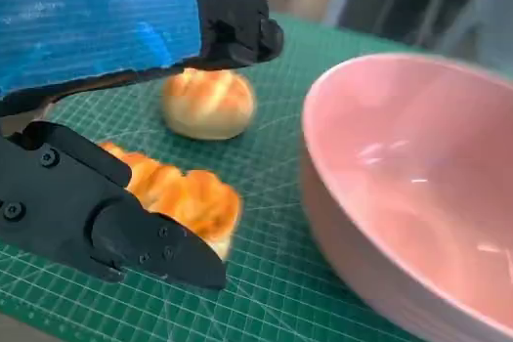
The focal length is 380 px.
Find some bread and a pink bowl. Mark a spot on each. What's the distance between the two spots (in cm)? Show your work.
Bread: pixel (207, 105), depth ≈ 29.6 cm
Pink bowl: pixel (408, 181), depth ≈ 29.6 cm
Gap across the image ≈ 16.7 cm
Depth gap = 29.6 − 29.6 = 0.0 cm
Straight-line distance = √(gap across the image² + depth gap²) = √(16.7² + 0.0²) = 16.7 cm
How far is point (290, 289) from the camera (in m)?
0.235
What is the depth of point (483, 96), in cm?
26.4
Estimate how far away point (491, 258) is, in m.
0.246
